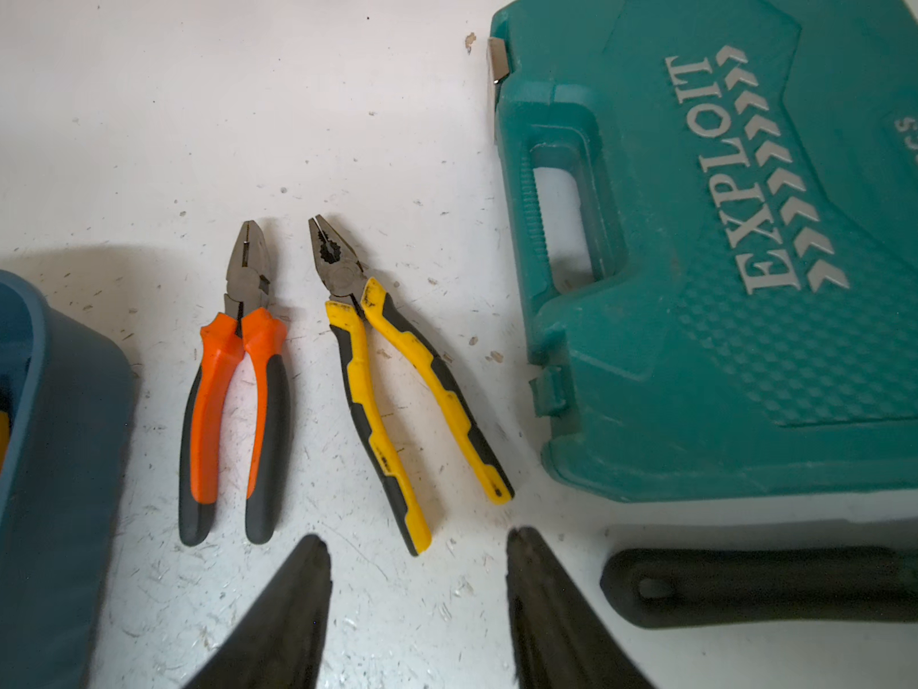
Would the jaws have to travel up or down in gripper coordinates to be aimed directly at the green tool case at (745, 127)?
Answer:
Up
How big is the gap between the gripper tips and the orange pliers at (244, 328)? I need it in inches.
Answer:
6.3 inches
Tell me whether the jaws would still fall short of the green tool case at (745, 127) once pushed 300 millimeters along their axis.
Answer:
No
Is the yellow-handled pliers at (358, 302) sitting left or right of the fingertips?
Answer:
Left
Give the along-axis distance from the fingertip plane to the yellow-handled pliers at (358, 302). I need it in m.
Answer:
0.135 meters
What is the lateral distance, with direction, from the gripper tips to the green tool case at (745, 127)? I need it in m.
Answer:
Right by 0.143 meters
